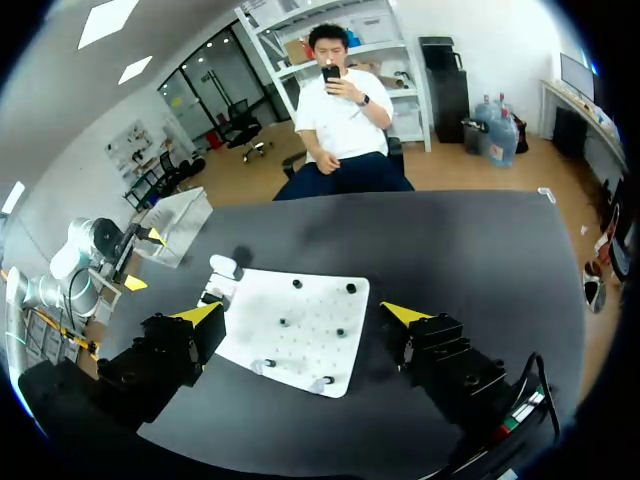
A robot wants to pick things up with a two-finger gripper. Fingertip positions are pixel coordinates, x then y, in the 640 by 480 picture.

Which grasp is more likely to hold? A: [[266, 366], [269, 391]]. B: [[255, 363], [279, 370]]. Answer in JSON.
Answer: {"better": "B", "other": "finger_hits_object"}

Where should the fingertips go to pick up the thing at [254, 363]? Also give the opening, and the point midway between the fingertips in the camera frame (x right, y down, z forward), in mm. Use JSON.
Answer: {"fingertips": [[262, 385], [270, 348]], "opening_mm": 53, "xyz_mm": [-54, 171, 228]}

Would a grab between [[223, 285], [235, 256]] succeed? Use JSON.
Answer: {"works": true}

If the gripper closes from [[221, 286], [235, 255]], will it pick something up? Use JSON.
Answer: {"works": true}

